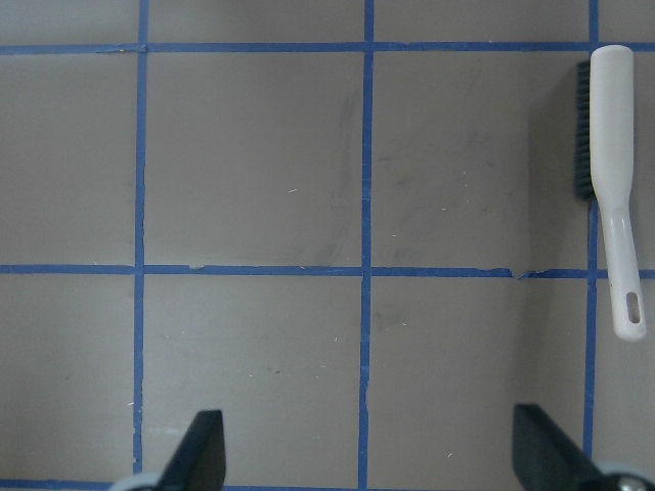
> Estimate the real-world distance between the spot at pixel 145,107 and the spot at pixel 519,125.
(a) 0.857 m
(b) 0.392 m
b
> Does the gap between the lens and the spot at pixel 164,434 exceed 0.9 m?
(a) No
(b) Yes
a
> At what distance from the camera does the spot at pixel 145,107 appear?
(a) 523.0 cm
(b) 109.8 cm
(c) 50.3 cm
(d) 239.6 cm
c
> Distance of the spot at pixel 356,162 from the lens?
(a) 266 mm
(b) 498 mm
b
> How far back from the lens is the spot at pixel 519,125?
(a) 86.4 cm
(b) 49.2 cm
b
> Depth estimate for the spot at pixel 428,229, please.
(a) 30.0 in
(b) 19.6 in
b
